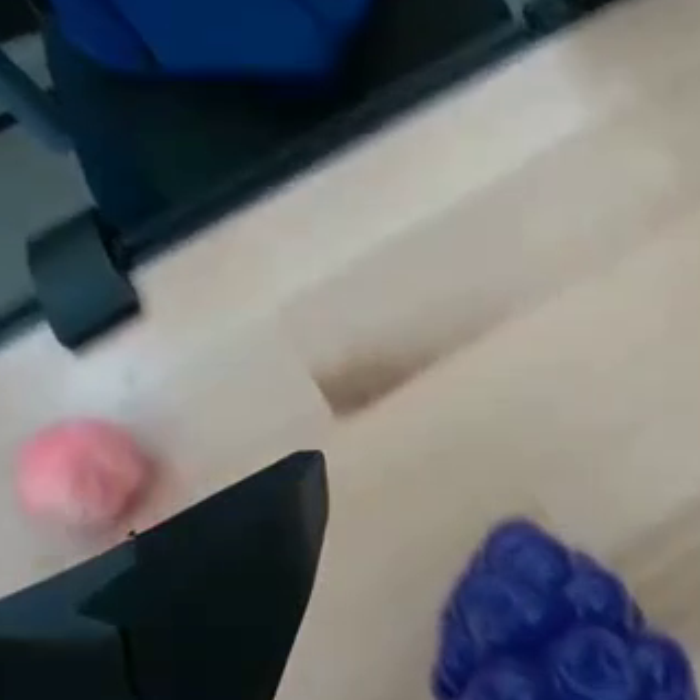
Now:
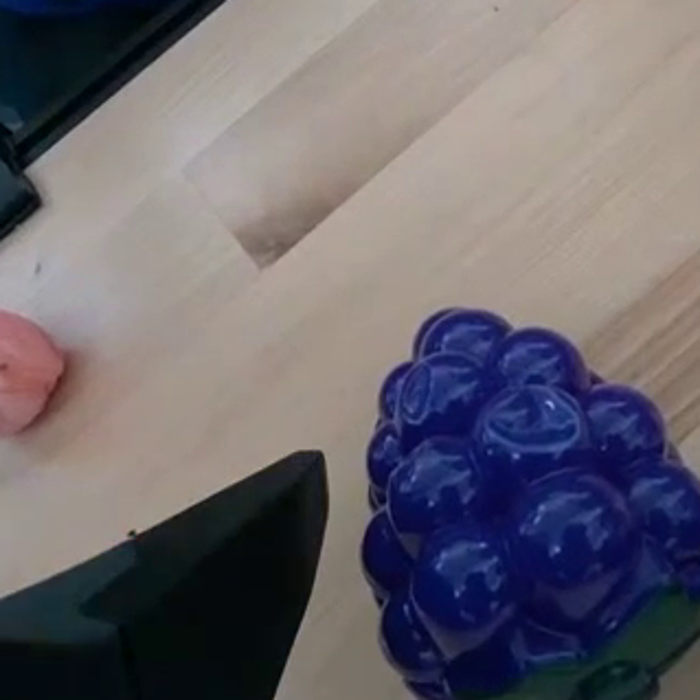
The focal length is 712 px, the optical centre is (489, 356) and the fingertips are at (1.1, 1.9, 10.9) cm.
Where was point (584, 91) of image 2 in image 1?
[646, 319]
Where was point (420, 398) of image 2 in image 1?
[495, 615]
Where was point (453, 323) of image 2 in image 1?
[520, 541]
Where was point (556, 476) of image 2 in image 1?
out of view
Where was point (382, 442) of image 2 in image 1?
[453, 639]
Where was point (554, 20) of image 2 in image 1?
[629, 250]
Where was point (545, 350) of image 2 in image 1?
[598, 586]
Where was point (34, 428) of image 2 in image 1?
[112, 528]
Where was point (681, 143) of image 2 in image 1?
out of view
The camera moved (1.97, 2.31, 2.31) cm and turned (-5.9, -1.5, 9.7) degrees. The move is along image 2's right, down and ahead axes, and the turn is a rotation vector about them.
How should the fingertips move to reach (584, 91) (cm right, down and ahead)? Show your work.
Match in image 1: (646, 319)
Lens distortion: small
Without the rotation = (646, 319) rotated by (5.9, 1.5, -9.7) degrees = (653, 217)
Parallax in y = 217 - 91 = 126 px
Pixels from centre = 217 - 356 = -139 px
Depth = (focal length * move down - pixels from centre * move ahead) / parallax = (712 * 2.31 - (-139) * 2.31) / 126 = (1644.72 - (-321.09)) / 126 = 1965.81 / 126 = 15.6 cm
Right of the camera = (x - centre x) * depth / focal length = (584 - 489) * 15.6 / 712 = 2.1 cm
Down from the camera = (y - centre y) * depth / focal length = (91 - 356) * 15.6 / 712 = -5.8 cm
From the fingertips = (right, down, depth) - fingertips = (2.1, -5.8, 15.6) - (1.1, 1.9, 10.9) = (1.0, -7.7, 4.7) cm
Would the fingertips close on that exact spot? no
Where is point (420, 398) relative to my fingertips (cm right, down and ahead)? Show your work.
Match in image 1: (495, 615)
Lens distortion: small
Without the rotation = (495, 615) rotated by (5.9, 1.5, -9.7) degrees = (549, 529)
Parallax in y = 529 - 398 = 131 px
Pixels from centre = 529 - 356 = 173 px
Depth = (focal length * move down - pixels from centre * move ahead) / parallax = (712 * 2.31 - 173 * 2.31) / 131 = (1644.72 - 399.63) / 131 = 1245.09 / 131 = 9.5 cm
Right of the camera = (x - centre x) * depth / focal length = (420 - 489) * 9.5 / 712 = -0.9 cm
Down from the camera = (y - centre y) * depth / focal length = (398 - 356) * 9.5 / 712 = 0.6 cm
From the fingertips = (right, down, depth) - fingertips = (-0.9, 0.6, 9.5) - (1.1, 1.9, 10.9) = (-2.0, -1.3, -1.4) cm
Would the fingertips close on that exact spot? maybe
